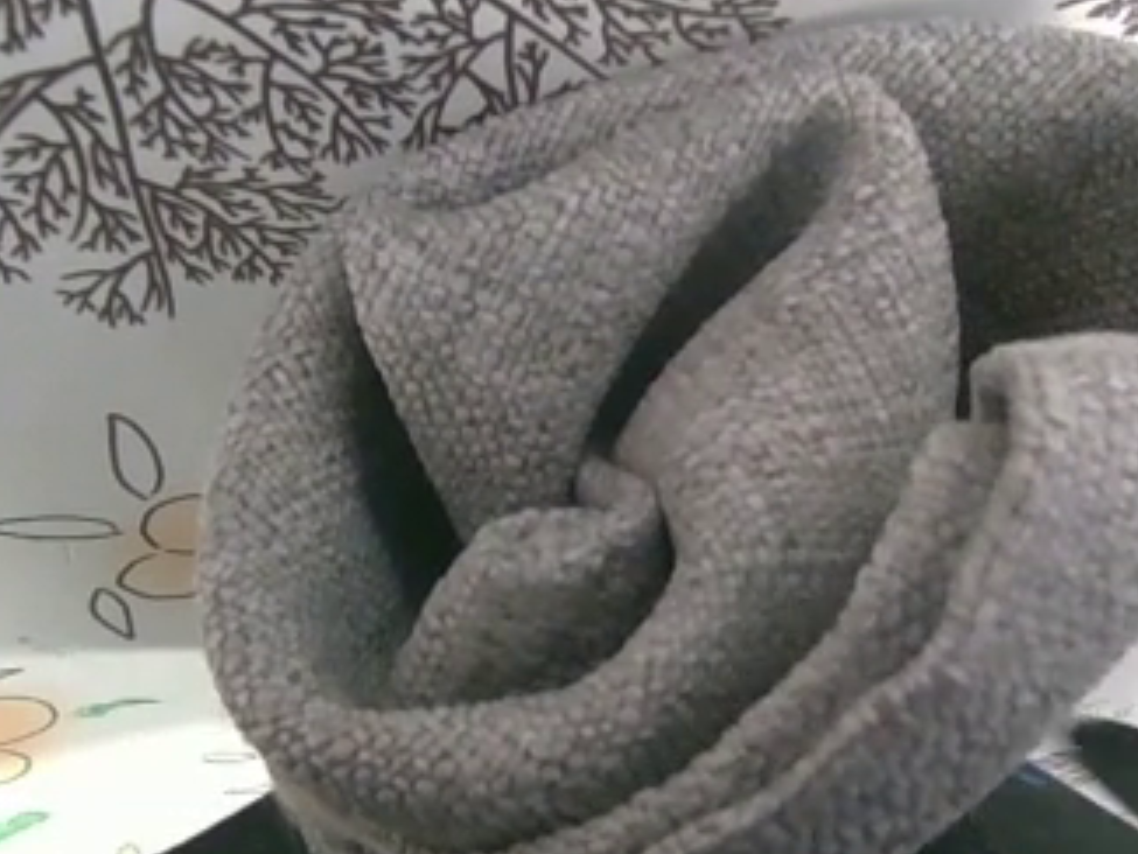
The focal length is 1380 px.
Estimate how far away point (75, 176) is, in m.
0.081
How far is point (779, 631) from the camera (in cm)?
7.9
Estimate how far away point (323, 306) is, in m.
0.085
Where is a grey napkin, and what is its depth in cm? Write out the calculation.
Position in the image: (737, 428)
Edge pixels: (428, 152), (1059, 717)
Apparent size = √((1059 - 428)² + (717 - 152)²) = 847 px
Actual size ≈ 5.1 cm
Depth = focal length · actual size / apparent size = 1380 · 5.1 / 847 = 8.3 cm
